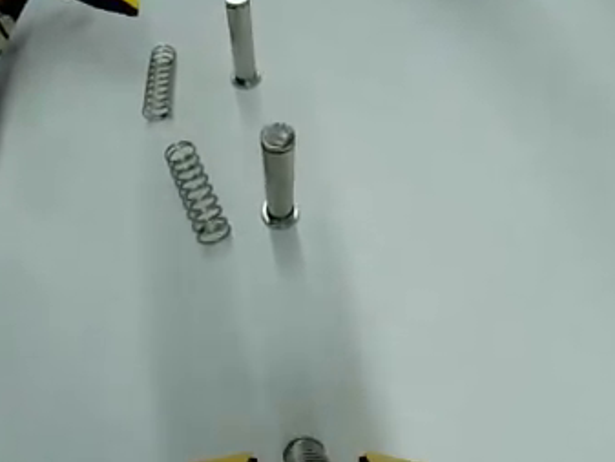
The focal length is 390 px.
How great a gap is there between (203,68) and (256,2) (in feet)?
0.263

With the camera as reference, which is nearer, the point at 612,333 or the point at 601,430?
the point at 601,430

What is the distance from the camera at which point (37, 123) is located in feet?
0.646

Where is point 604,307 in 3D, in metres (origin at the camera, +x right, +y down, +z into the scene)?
(0.164, 0.034, 0.163)

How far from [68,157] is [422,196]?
0.189 m

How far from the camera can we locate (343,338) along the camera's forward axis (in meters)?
0.151

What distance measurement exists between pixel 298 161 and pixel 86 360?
134 mm

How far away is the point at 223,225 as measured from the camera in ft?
0.554

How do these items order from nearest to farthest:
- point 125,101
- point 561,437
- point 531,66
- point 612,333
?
point 561,437
point 612,333
point 125,101
point 531,66

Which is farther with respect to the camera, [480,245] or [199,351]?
[480,245]

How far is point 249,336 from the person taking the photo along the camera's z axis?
15.0 cm

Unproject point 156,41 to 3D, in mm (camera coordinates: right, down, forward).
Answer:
(-99, -132, 226)

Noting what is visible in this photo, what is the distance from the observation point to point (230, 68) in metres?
0.213

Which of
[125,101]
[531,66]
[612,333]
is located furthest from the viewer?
[531,66]

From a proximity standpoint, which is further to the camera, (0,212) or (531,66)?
(531,66)

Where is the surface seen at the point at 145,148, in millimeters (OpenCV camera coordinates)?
(-83, -45, 187)

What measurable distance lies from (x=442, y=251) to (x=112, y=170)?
0.167 metres

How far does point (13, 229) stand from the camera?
0.545ft

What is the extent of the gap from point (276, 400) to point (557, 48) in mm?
348

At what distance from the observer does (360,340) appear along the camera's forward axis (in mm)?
151

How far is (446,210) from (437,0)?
203mm

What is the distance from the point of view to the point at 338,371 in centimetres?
14.5

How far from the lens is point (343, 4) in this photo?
0.814 feet
